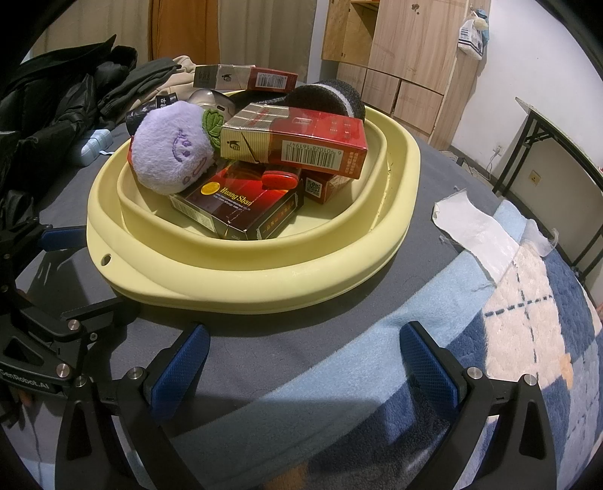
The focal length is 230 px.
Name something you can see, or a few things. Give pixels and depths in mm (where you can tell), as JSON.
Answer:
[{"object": "blue-and-white checked blanket", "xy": [528, 320]}, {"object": "wooden wardrobe", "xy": [407, 57]}, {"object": "red-and-gold box", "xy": [298, 141], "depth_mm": 119}, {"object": "black slipper", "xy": [332, 96], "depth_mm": 160}, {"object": "small red lighter", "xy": [279, 180], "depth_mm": 128}, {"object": "purple plush toy", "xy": [173, 151], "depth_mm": 117}]

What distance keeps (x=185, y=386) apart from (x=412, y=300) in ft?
0.413

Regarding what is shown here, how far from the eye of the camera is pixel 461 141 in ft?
4.830

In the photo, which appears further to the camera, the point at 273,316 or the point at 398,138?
the point at 398,138

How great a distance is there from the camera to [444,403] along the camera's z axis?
6.4cm

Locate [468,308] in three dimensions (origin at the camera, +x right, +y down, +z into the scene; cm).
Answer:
(10.8, 3.1, 11.9)

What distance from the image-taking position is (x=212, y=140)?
0.134 metres

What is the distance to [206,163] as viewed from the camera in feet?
0.454

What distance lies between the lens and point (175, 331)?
0.348 feet

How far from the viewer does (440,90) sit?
41.67 inches

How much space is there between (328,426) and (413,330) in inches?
2.36

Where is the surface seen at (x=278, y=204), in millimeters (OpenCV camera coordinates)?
(-13, -31, 128)

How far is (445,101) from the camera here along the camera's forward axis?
1.106 metres

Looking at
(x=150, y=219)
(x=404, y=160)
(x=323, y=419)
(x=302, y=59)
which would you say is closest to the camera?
(x=323, y=419)

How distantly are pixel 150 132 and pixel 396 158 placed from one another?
0.178m

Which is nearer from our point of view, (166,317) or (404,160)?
(166,317)

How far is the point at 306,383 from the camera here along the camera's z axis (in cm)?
9.7

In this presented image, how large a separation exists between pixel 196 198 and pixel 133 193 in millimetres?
62
